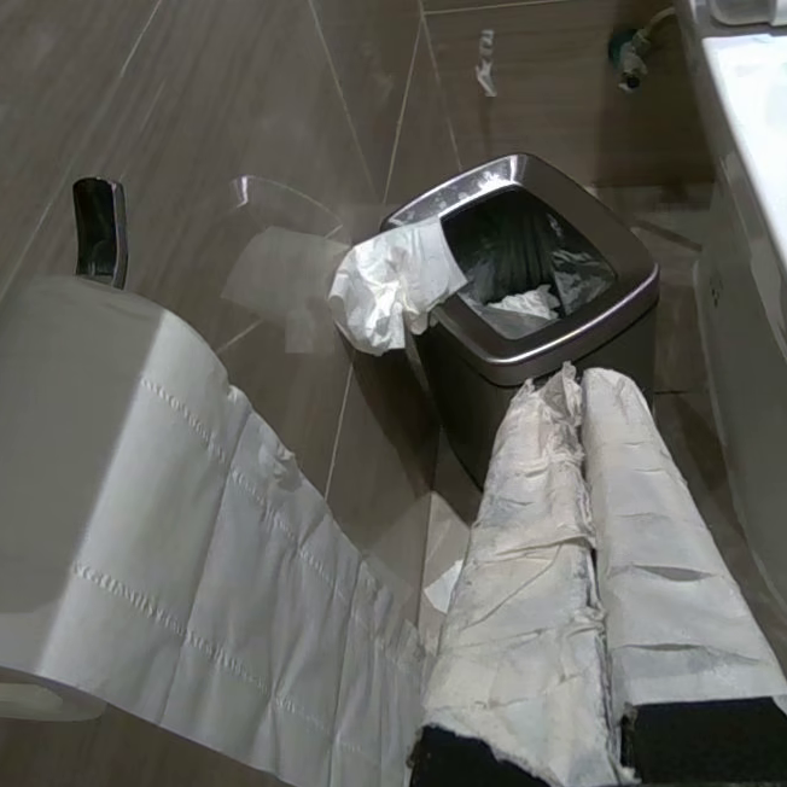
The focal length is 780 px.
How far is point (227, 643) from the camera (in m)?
0.234
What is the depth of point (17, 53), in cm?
28.0
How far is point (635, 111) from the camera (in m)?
1.032
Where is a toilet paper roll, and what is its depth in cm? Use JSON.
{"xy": [108, 559], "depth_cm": 18.5}
